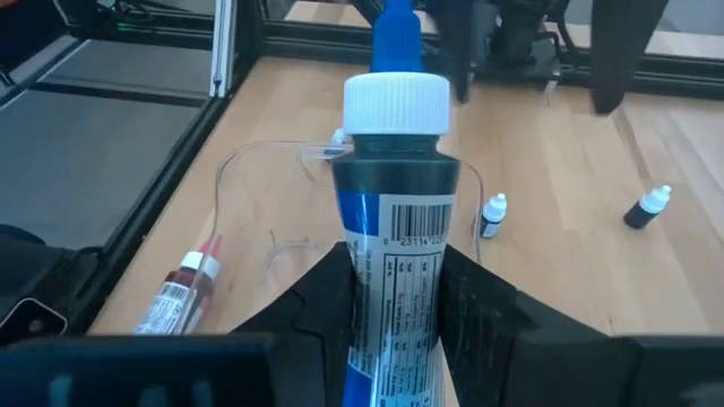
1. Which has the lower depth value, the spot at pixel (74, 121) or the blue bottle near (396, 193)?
The blue bottle near (396, 193).
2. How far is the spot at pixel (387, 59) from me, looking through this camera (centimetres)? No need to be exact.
~9 cm.
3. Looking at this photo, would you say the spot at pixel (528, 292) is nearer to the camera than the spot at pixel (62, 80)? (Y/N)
Y.
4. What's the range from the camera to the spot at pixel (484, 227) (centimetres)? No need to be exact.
~33 cm.
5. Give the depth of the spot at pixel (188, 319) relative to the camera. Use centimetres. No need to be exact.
~26 cm.
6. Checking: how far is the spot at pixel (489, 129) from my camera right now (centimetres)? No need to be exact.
~43 cm.
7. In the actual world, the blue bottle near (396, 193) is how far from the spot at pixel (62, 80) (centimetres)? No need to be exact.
~254 cm.
